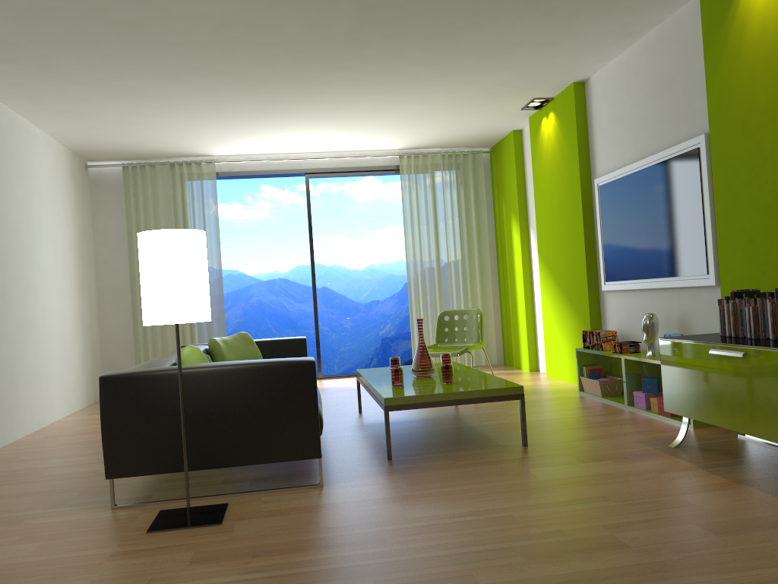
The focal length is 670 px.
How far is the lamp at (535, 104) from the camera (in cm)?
635.5
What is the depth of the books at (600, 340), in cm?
539.6
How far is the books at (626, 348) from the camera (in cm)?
499.2
